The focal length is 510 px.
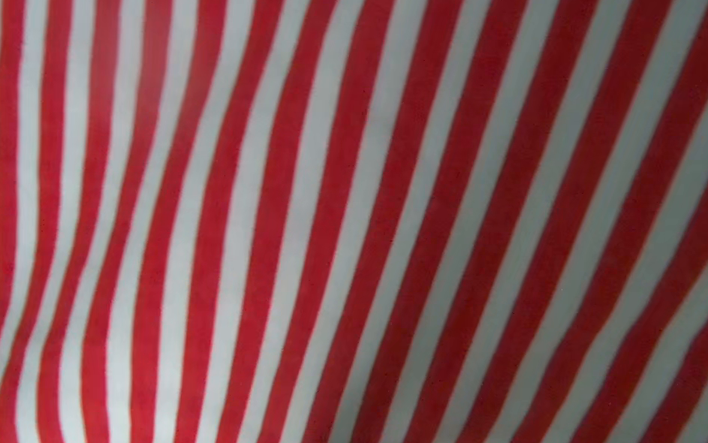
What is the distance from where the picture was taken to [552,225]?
8.1 cm

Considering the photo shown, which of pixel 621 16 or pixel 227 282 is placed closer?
pixel 621 16

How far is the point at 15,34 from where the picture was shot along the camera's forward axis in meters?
0.099

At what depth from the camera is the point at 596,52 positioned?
0.074 m

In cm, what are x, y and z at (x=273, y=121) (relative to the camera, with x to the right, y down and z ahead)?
(-1.3, -1.6, 8.9)

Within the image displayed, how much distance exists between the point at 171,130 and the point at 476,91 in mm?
54

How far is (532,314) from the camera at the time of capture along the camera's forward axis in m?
0.085

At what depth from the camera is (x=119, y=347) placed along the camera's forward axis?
109 mm

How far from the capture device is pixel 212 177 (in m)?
0.095

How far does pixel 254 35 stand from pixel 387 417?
6.8cm

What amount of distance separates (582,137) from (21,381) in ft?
0.402

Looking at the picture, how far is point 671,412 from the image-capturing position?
0.258ft

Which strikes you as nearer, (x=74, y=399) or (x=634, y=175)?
(x=634, y=175)

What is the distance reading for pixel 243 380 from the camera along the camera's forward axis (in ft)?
0.339

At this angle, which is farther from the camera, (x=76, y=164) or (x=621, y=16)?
(x=76, y=164)

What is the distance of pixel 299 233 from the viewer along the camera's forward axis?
0.093 meters

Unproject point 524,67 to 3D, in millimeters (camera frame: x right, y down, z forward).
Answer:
(27, -22, 77)

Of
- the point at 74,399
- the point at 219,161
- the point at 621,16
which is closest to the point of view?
the point at 621,16

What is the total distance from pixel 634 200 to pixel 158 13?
3.27 inches

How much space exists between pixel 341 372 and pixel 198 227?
0.121 feet

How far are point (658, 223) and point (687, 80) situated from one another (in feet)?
0.068

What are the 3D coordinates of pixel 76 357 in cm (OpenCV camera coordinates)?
(-5.6, 2.7, 11.2)

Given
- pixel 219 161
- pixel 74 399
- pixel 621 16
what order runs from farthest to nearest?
pixel 74 399
pixel 219 161
pixel 621 16
